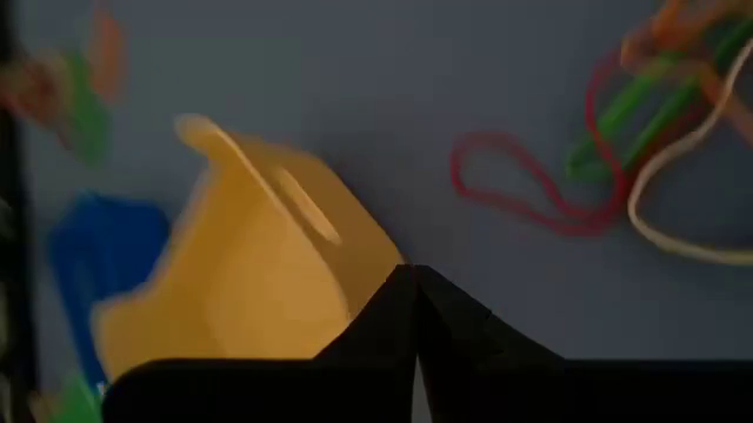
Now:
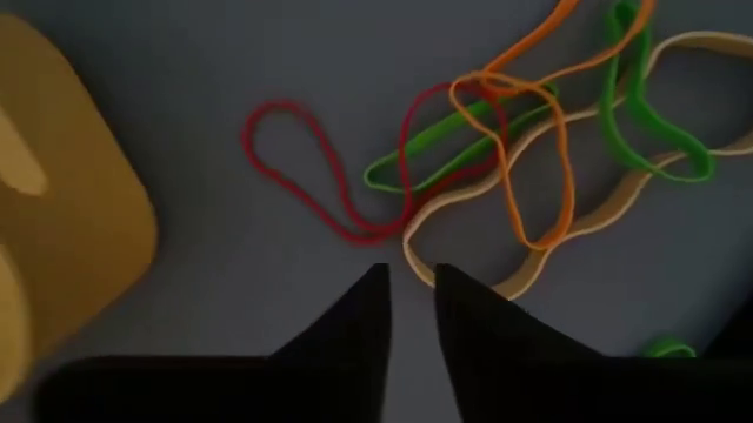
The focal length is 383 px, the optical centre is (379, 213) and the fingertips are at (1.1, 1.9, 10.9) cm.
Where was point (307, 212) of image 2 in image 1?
[520, 218]
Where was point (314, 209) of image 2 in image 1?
[526, 214]
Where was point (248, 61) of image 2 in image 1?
[442, 116]
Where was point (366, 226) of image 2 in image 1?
[581, 213]
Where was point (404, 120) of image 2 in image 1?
[586, 106]
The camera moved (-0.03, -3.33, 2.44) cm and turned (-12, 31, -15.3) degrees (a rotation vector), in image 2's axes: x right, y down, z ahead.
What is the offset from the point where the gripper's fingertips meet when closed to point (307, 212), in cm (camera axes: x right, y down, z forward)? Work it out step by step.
Match in image 1: (520, 218)
Lens distortion: small
Without the rotation = (520, 218) rotated by (12, -31, 15.3) degrees = (313, 146)
Shift in y = 146 - 212 = -66 px
Pixels from centre = 146 - 213 = -67 px
Depth = (focal length × move down - pixels from centre × move ahead) / shift = (383 × (-3.33) - (-67) × 2.44) / (-66) = (-1275.39 - (-163.48)) / (-66) = -1111.91 / (-66) = 16.8 cm
Right of the camera = (x - centre x) × depth / focal length = (307 - 379) × 16.8 / 383 = -3.2 cm
Down from the camera = (y - centre y) × depth / focal length = (212 - 213) × 16.8 / 383 = 0.0 cm
From the fingertips = (right, down, depth) - fingertips = (-3.2, 0.0, 16.8) - (1.1, 1.9, 10.9) = (-4.3, -1.9, 5.9) cm
If I closed now, would that point be between the fingertips? no
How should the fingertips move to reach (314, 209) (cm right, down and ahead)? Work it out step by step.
Match in image 1: (526, 214)
Lens distortion: small
Without the rotation = (526, 214) rotated by (12, -31, 15.3) degrees = (319, 144)
Shift in y = 144 - 209 = -65 px
Pixels from centre = 144 - 213 = -69 px
Depth = (focal length × move down - pixels from centre × move ahead) / shift = (383 × (-3.33) - (-69) × 2.44) / (-65) = (-1275.39 - (-168.36)) / (-65) = -1107.03 / (-65) = 17.0 cm
Right of the camera = (x - centre x) × depth / focal length = (314 - 379) × 17.0 / 383 = -2.9 cm
Down from the camera = (y - centre y) × depth / focal length = (209 - 213) × 17.0 / 383 = -0.2 cm
From the fingertips = (right, down, depth) - fingertips = (-2.9, -0.2, 17.0) - (1.1, 1.9, 10.9) = (-4.0, -2.1, 6.1) cm
If I closed now, would that point be between the fingertips? no
